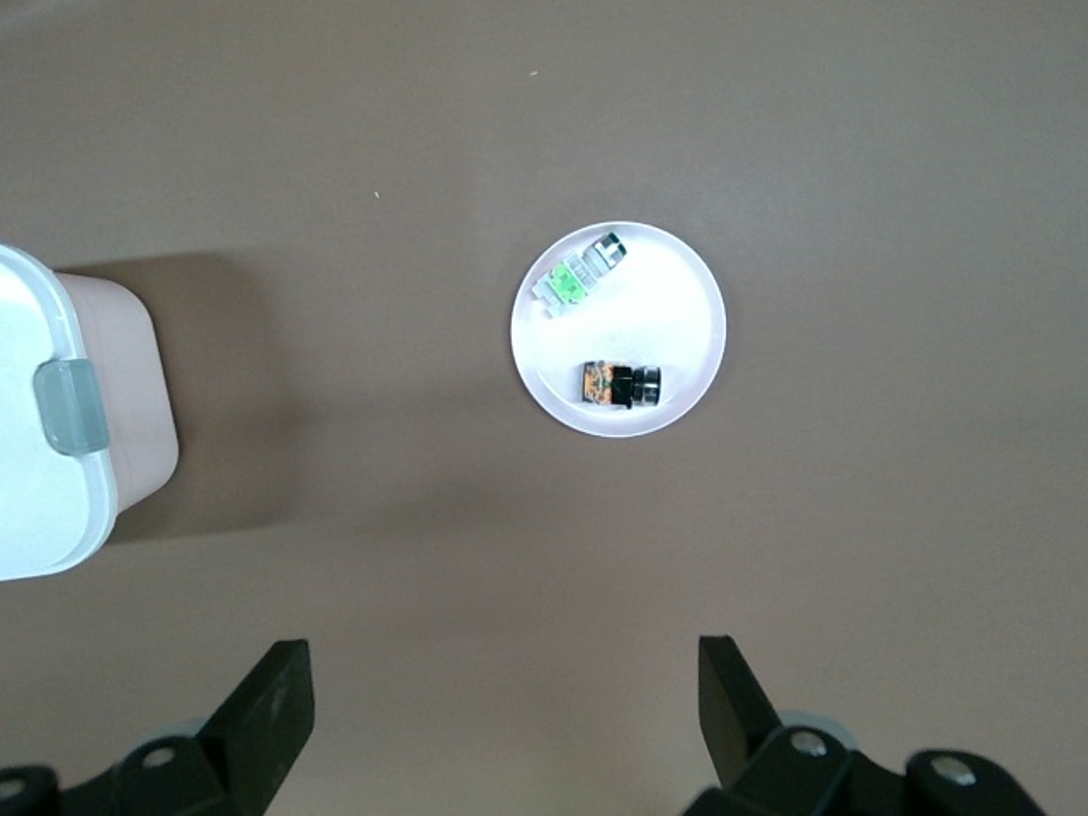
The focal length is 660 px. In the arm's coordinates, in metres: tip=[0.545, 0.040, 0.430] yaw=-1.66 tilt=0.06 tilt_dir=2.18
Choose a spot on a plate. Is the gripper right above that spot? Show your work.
Plate: pixel (655, 313)
Spot straight below the gripper: (554, 402)
Offset right in the image ≈ 0.090 m
Offset up in the image ≈ 0.076 m
Image right, in the arm's axes = (cos(yaw), sin(yaw)) = (cos(-1.66), sin(-1.66)) = (-0.089, -0.996)
Image up, in the arm's axes = (-sin(yaw), cos(yaw)) = (0.996, -0.089)
Move = offset right · image right + offset up · image up = 0.090 · (-0.089, -0.996) + 0.076 · (0.996, -0.089) = (0.068, -0.096) m
New position = tip + move = (0.545, 0.040) + (0.068, -0.096) = (0.613, -0.056) m
Distance to move = √(0.068² + (-0.096)²) = 0.118 m
Lined up (within 0.02 m)? 0.118 ≥ 0.02, so no
